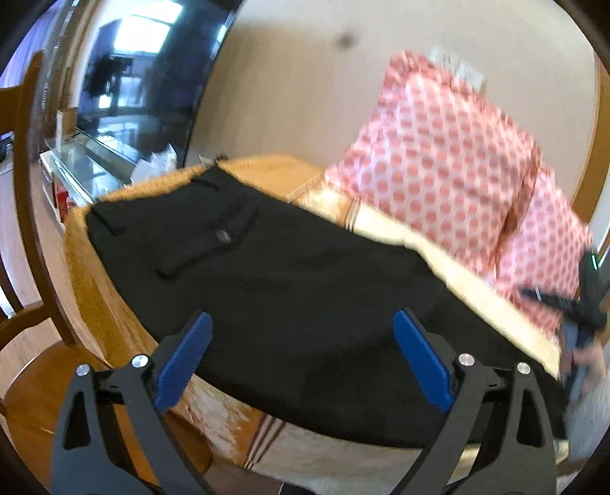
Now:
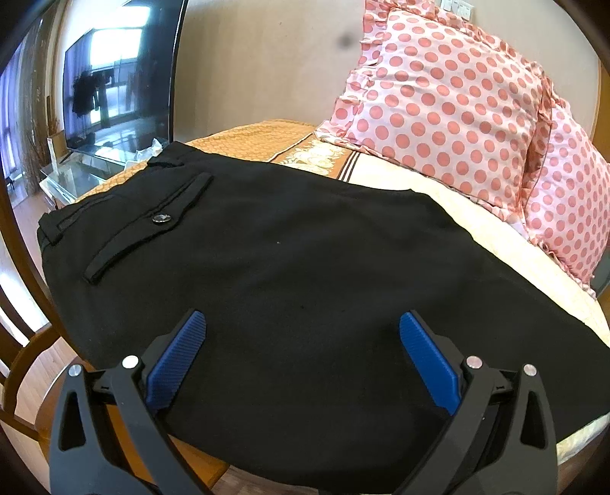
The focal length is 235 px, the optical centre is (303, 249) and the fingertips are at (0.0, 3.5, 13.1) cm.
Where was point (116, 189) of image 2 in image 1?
[166, 194]
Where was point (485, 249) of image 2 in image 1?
[455, 297]
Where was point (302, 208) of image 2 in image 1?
[329, 248]
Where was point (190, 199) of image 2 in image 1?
[243, 222]
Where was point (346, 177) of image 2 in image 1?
[351, 223]
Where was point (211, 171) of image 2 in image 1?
[252, 200]
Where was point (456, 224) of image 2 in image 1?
[433, 274]
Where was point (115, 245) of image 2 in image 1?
[187, 248]
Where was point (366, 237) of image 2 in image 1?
[373, 278]
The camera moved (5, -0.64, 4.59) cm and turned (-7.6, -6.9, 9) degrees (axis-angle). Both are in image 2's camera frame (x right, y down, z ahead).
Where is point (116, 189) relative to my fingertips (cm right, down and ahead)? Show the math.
Same point in image 1: (166, 194)
Lens distortion: too large to triangulate
Depth ≈ 15.4 cm
Right of the camera ≈ -16.7 cm
Down from the camera ≈ -5.4 cm
Offset = (right, down, depth) − fingertips = (-16.7, -5.4, 15.4) − (0.0, 3.5, 13.1) = (-16.7, -8.9, 2.3) cm
Between the fingers? no
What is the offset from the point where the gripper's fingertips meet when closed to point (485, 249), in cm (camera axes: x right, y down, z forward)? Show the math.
Same point in image 1: (455, 297)
Lens distortion: too large to triangulate
Depth ≈ 19.9 cm
Right of the camera ≈ 19.8 cm
Down from the camera ≈ 0.0 cm
Offset = (right, down, depth) − fingertips = (19.8, 0.0, 19.9) − (0.0, 3.5, 13.1) = (19.8, -3.5, 6.8) cm
Between the fingers? no
